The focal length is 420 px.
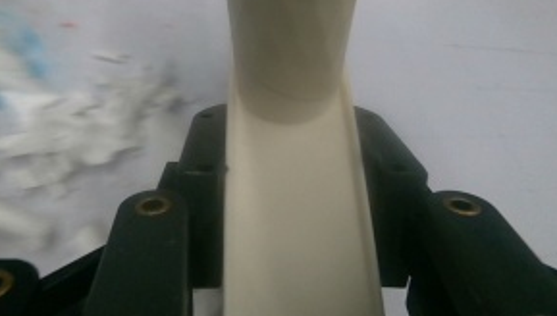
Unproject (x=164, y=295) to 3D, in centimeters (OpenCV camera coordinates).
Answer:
(-1.5, 1.8, 5.4)

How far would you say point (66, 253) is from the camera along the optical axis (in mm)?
125

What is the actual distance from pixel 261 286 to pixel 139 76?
0.118 m

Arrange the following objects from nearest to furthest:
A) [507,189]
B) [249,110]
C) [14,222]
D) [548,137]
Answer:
[249,110]
[14,222]
[507,189]
[548,137]

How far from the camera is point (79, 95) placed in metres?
0.149

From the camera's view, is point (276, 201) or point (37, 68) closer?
point (276, 201)

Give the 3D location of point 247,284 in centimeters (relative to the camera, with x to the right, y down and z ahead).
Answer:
(-0.5, 2.1, 7.2)

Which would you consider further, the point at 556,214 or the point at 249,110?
the point at 556,214

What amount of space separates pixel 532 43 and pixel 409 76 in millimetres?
115

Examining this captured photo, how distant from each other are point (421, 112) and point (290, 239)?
15.2 cm

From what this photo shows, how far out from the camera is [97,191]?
135 mm

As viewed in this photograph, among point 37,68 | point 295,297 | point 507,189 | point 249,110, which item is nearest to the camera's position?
point 295,297

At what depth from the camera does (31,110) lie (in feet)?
0.453

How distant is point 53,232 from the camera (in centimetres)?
12.6

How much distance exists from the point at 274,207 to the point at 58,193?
0.085 meters

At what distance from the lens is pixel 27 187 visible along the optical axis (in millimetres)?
127

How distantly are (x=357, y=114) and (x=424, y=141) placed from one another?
10.9 cm

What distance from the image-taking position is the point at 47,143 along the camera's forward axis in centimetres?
13.5

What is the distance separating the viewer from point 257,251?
7.5 cm

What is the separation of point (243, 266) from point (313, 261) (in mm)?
12

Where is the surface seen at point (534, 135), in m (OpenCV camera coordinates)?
(0.135, -0.012, 0.230)

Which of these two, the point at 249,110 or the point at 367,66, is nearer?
the point at 249,110

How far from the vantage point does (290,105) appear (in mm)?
94
